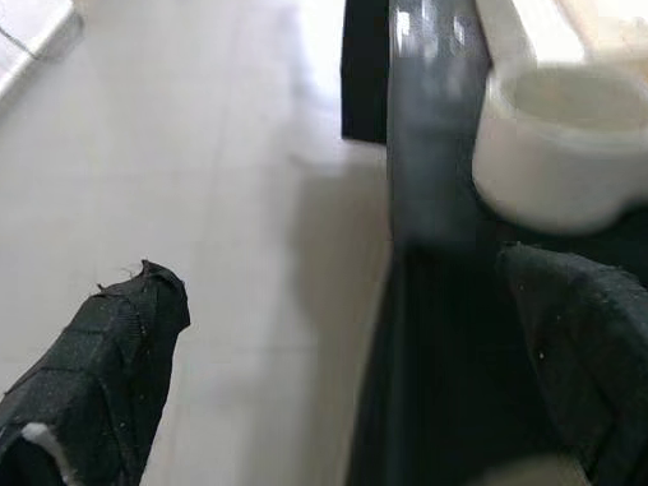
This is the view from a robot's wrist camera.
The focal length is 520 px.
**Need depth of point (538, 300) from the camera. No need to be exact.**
9 centimeters

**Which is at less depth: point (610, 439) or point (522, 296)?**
point (610, 439)

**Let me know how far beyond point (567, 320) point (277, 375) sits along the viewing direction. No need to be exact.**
81 centimeters

